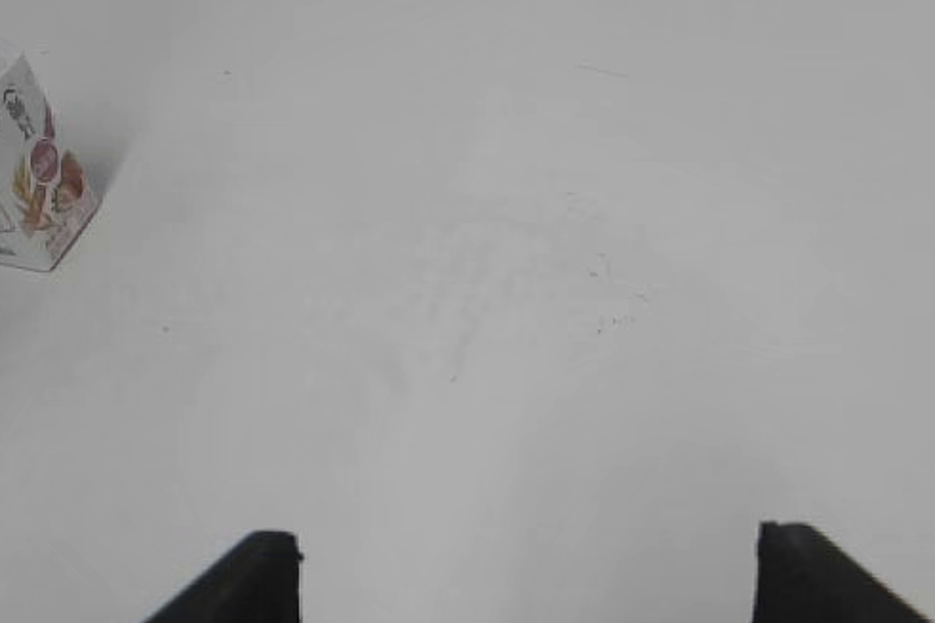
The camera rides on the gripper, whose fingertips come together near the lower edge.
Query: Check whether the bottle at (2, 166) lies right of the TCP.
[1] Yes [2] No
Result: [2]
Query: How far to go forward till I'm level with the bottle at (2, 166)?
[1] 18 centimetres [2] 32 centimetres
Result: [2]
